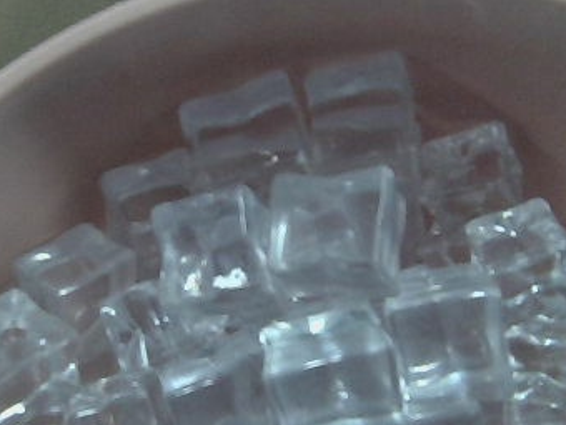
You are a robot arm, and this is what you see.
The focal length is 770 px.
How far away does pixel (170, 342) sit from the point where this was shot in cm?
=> 15.8 cm.
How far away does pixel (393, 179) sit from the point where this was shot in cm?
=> 15.8 cm.
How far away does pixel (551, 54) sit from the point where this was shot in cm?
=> 14.2 cm.
